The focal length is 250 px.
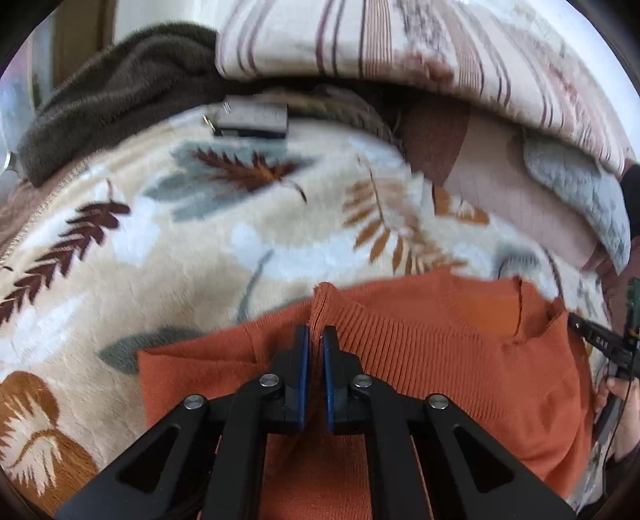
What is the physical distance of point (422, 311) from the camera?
0.16 metres

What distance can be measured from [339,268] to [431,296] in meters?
0.07

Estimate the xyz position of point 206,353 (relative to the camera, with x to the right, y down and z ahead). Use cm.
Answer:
(-5.8, 4.5, 11.6)

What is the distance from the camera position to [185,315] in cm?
13.0

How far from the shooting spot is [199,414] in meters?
0.06

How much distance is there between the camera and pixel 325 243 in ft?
0.64

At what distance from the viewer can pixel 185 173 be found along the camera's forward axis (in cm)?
19.7

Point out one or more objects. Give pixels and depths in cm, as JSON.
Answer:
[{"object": "leaf-print blanket", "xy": [200, 240], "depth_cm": 16.3}]

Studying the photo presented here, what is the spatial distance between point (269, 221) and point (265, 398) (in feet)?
0.45

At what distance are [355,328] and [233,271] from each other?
85mm

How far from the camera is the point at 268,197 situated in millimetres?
196

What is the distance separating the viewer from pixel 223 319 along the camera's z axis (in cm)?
13.9

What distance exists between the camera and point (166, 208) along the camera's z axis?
176 millimetres

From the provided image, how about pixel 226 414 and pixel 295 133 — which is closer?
pixel 226 414

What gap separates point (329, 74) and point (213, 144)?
0.14 meters

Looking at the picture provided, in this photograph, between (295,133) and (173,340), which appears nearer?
(173,340)

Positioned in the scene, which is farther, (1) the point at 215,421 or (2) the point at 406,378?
(2) the point at 406,378

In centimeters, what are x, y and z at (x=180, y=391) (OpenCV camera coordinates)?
(-6.5, 5.9, 9.5)
